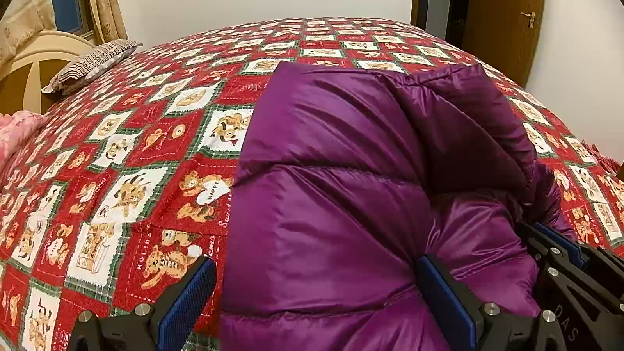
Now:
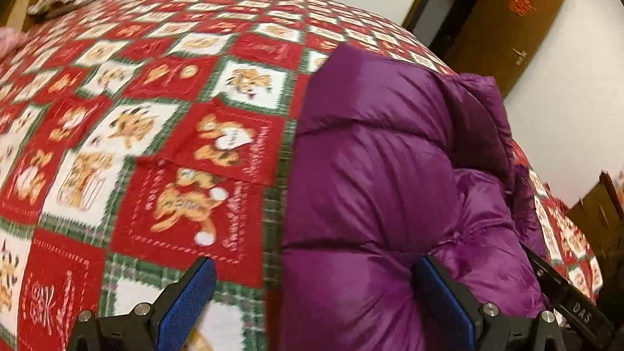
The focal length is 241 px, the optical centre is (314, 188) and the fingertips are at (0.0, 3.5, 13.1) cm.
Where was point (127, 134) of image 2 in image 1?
[126, 203]
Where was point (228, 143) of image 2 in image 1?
[207, 197]
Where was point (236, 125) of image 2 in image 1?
[216, 178]
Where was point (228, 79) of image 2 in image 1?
[213, 130]
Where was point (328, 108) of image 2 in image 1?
[249, 151]
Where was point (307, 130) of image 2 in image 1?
[238, 180]
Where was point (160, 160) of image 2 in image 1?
[147, 225]
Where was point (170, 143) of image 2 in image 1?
[157, 206]
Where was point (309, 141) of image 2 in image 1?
[240, 193]
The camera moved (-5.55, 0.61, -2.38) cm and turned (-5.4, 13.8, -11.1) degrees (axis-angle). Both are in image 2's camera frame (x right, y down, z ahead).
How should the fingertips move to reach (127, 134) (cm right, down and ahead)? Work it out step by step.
Match in image 1: (126, 203)
Lens distortion: too large to triangulate
Depth by eye ≈ 14.9 cm
Right of the camera ≈ -15.3 cm
Down from the camera ≈ -4.4 cm
From the fingertips = (right, down, depth) - fingertips = (-15.3, -4.4, 14.9) - (0.0, 3.5, 13.1) = (-15.3, -7.9, 1.8) cm
Is that point where the fingertips would close? no
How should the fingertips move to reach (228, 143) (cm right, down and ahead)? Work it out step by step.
Match in image 1: (207, 197)
Lens distortion: small
Corrected for the turn = (207, 197) rotated by (5.4, -13.8, 11.1) degrees = (130, 144)
Parallax in x = 130 - 228 = -98 px
Pixels from centre = 130 - 314 = -184 px
Depth = (focal length · move right - pixels from centre · move ahead) / parallax = (241 · (-5.55) - (-184) · (-2.38)) / (-98) = (-1337.55 - 437.92) / (-98) = -1775.47 / (-98) = 18.1 cm
Right of the camera ≈ -6.9 cm
Down from the camera ≈ -3.6 cm
From the fingertips = (right, down, depth) - fingertips = (-6.9, -3.6, 18.1) - (0.0, 3.5, 13.1) = (-6.9, -7.1, 5.0) cm
Is that point where the fingertips would close? no
